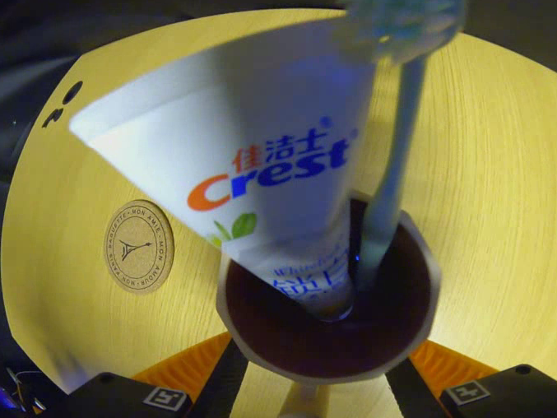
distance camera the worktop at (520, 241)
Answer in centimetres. 13.8
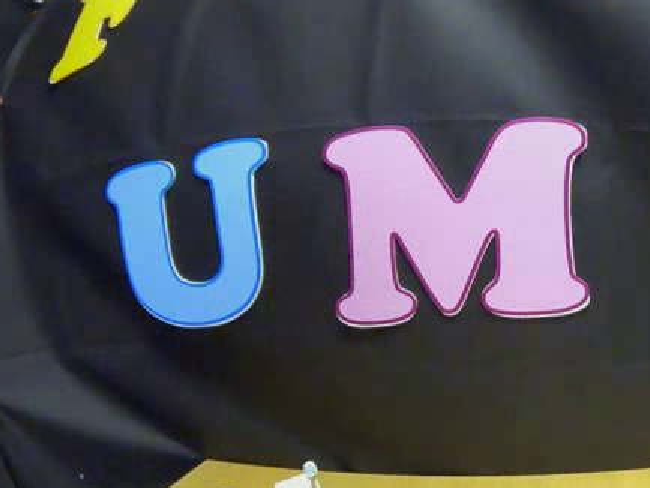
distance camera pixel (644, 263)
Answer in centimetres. 53.7
